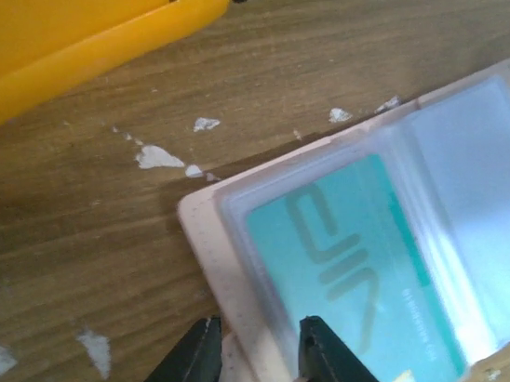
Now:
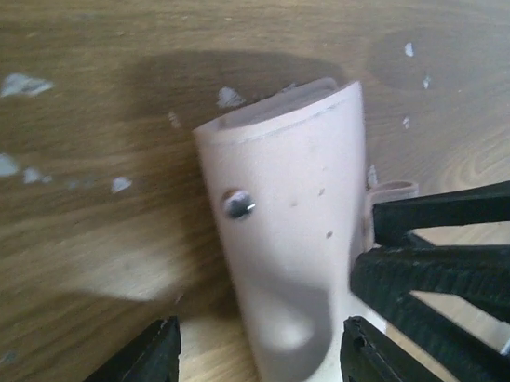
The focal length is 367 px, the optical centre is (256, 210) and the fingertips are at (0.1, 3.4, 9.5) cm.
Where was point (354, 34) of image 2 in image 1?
[452, 48]
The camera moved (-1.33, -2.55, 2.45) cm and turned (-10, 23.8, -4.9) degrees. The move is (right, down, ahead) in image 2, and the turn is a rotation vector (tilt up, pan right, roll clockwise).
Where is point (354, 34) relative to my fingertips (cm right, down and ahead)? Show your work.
Same point in image 1: (452, 48)
Lens distortion: small
Corrected for the turn = (452, 48) rotated by (10, -23.8, 4.9) degrees = (307, 3)
Disparity in x = 307 - 354 = -47 px
Pixels from centre = 307 - 256 = 51 px
Depth = (focal length * move right - pixels from centre * move ahead) / disparity = (367 * (-1.33) - 51 * 2.45) / (-47) = (-488.11 - 124.95) / (-47) = -613.06 / (-47) = 13.0 cm
Right of the camera = (x - centre x) * depth / focal length = (354 - 256) * 13.0 / 367 = 3.5 cm
Down from the camera = (y - centre y) * depth / focal length = (34 - 210) * 13.0 / 367 = -6.2 cm
Offset = (right, down, depth) - fingertips = (3.5, -6.2, 13.0) - (0.1, 3.4, 9.5) = (3.4, -9.6, 3.5) cm
Between the fingers? no
